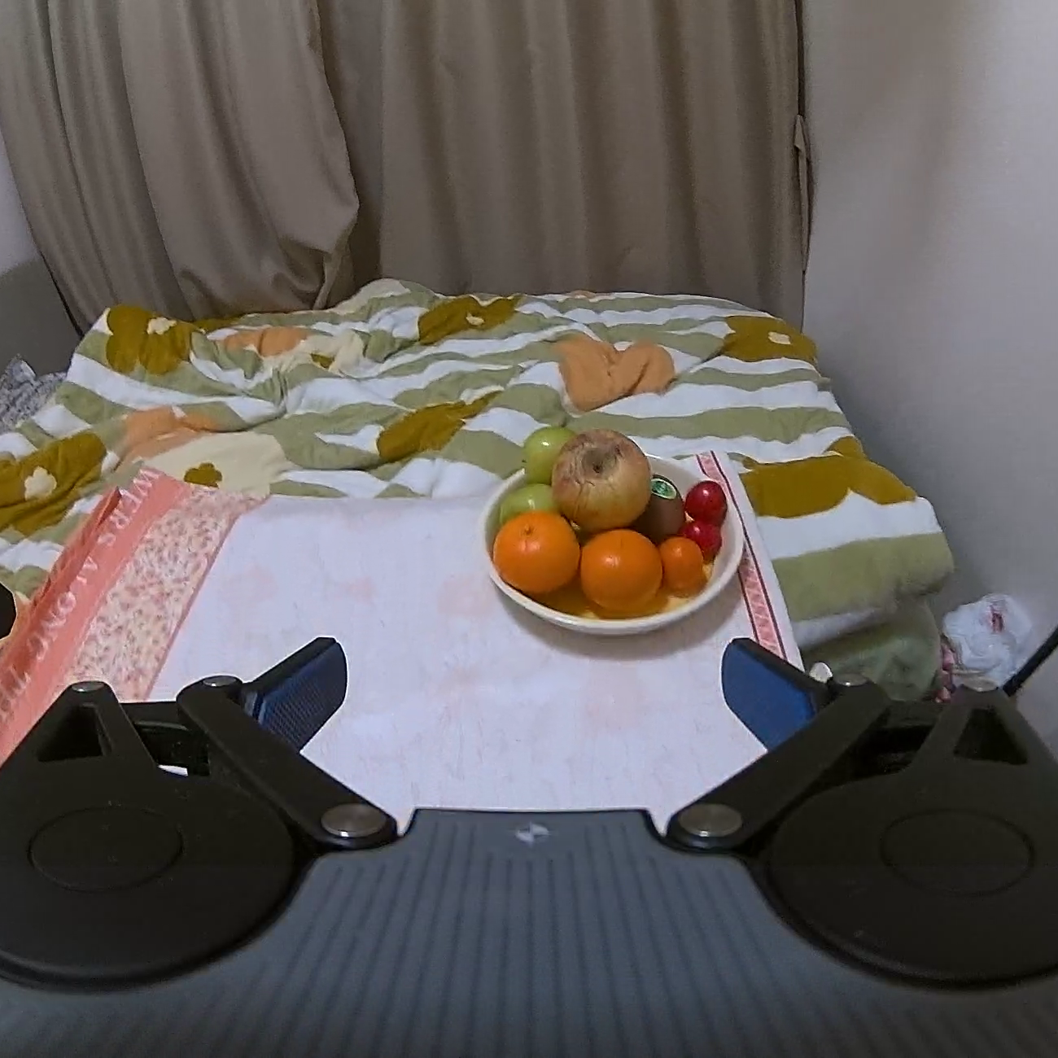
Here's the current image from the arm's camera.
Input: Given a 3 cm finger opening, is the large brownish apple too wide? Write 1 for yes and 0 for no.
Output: 1
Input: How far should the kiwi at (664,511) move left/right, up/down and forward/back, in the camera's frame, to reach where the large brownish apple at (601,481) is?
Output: left 5.3 cm, up 2.1 cm, back 4.0 cm
